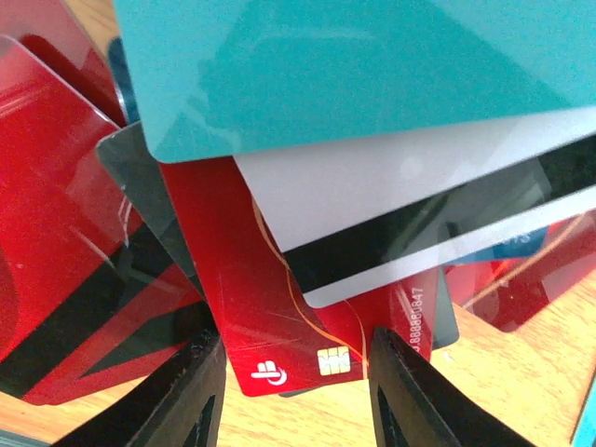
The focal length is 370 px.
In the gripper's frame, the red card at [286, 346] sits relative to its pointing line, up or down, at 5 millimeters up.
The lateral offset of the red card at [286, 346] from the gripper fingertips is 3 millimeters to the left.
